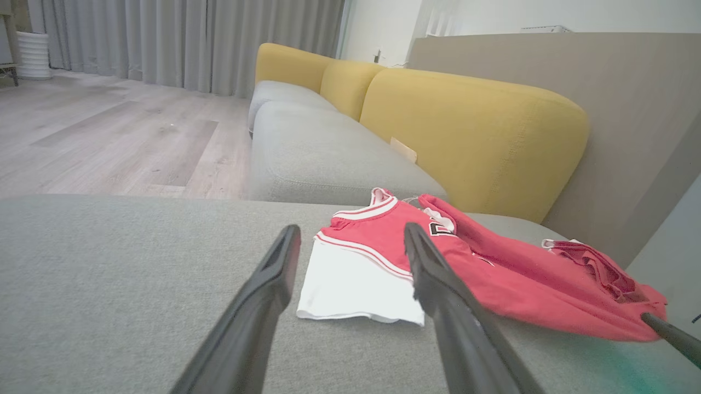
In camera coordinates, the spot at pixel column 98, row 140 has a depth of 134.3 centimetres.
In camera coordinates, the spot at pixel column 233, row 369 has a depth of 5.5 centimetres.
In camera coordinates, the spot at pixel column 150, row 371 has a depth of 17.8 centimetres.
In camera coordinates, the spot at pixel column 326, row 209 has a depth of 46.0 centimetres.
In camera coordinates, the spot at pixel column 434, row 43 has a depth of 152.8 centimetres.
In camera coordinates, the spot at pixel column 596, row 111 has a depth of 75.6 centimetres.
